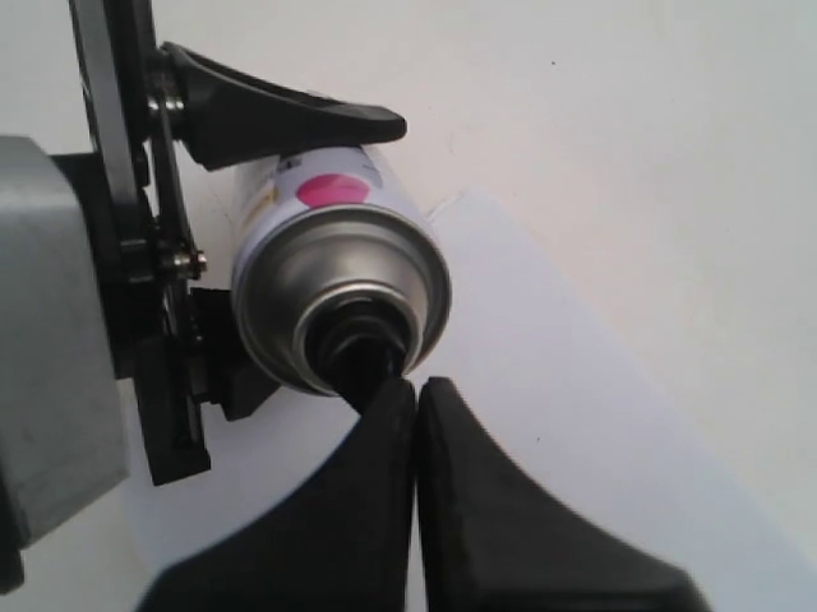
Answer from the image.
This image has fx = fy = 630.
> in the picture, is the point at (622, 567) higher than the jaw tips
no
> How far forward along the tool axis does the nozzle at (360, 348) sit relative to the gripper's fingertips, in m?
0.027 metres
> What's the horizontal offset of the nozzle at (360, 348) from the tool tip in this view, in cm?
left by 1.2 centimetres
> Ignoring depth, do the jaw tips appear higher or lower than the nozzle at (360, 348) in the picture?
lower
